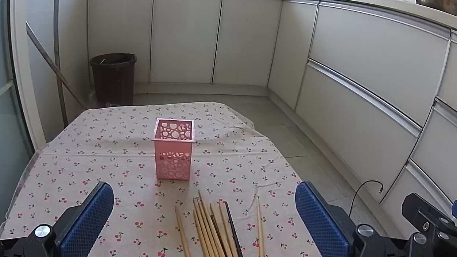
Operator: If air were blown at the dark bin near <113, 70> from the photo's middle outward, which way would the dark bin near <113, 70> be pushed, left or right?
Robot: left
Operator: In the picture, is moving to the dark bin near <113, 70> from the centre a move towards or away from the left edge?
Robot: towards
